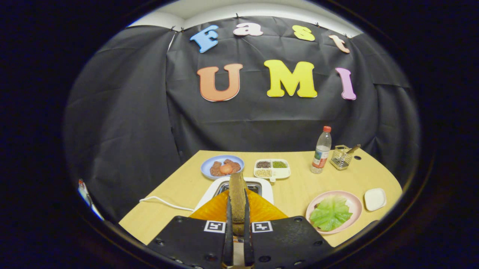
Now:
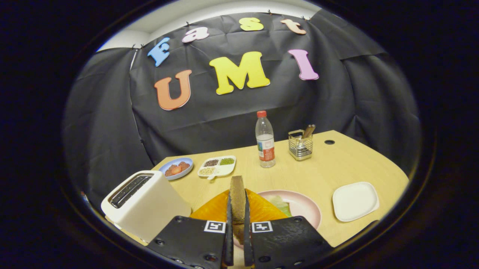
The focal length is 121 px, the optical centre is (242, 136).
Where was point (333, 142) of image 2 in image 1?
[360, 158]
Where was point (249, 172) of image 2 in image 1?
[303, 176]
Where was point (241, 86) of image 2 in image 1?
[291, 93]
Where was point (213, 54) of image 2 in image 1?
[268, 55]
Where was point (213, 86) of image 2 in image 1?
[265, 86]
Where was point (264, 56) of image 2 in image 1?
[315, 69]
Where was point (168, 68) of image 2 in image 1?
[215, 58]
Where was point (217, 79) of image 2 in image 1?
[270, 80]
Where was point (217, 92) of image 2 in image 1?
[268, 93]
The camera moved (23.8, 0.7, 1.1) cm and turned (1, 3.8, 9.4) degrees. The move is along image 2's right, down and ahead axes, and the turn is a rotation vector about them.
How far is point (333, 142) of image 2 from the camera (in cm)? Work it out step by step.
Match in image 1: (360, 158)
Lens distortion: too large to triangulate
Estimated depth ≈ 48.9 cm
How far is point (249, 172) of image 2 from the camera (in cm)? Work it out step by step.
Match in image 1: (303, 176)
Lens distortion: too large to triangulate
Estimated depth ≈ 45.3 cm
